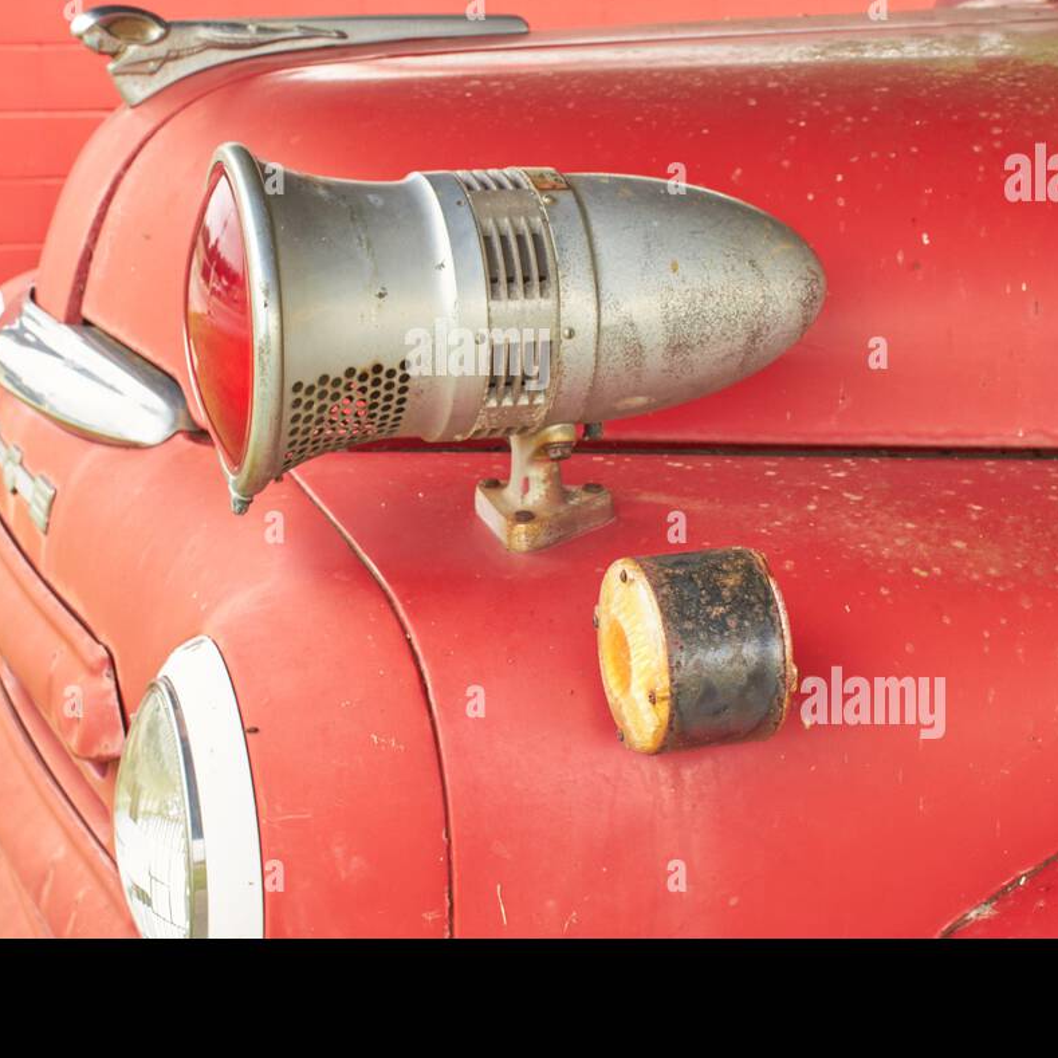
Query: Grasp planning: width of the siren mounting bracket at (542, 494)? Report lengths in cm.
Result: 7.7 centimetres, roughly.
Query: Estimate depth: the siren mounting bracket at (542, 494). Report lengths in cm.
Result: Close to 147.2 centimetres.
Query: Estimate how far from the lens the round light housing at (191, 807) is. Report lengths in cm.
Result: Depth: 139.0 centimetres.
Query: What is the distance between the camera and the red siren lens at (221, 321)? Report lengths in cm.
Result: It's 139.7 centimetres away.
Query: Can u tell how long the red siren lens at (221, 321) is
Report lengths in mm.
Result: I'd guess 162 millimetres.
